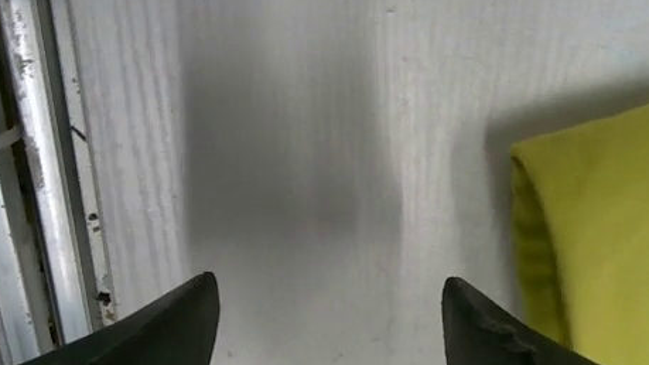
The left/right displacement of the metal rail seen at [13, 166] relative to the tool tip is 3.8 inches left.
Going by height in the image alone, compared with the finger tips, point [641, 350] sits lower.
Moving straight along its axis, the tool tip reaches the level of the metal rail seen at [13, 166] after 1.4 inches.
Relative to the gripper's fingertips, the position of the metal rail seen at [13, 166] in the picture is higher.
